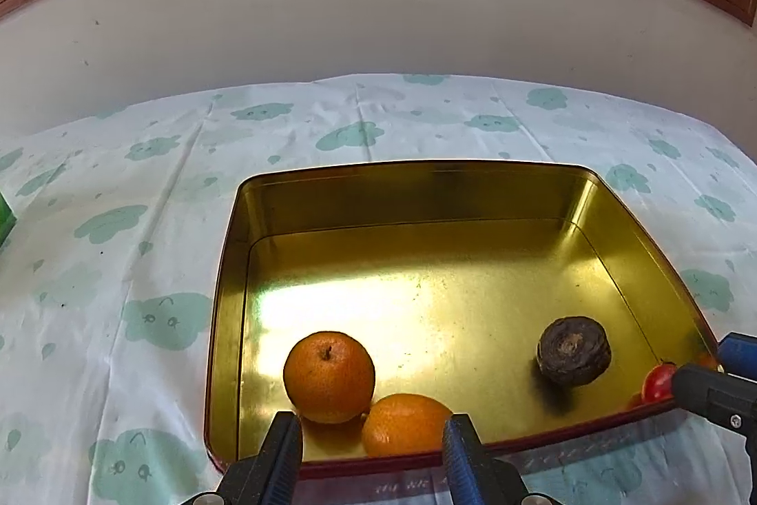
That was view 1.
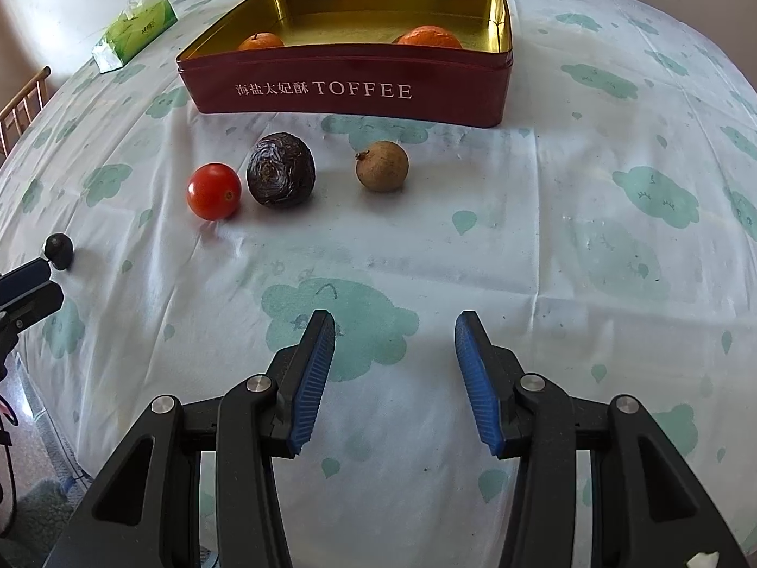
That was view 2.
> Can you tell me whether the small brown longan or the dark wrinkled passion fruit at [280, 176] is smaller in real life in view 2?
The small brown longan.
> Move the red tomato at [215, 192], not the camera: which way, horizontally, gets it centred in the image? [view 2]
Right.
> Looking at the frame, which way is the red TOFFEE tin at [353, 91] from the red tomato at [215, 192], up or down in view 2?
Up.
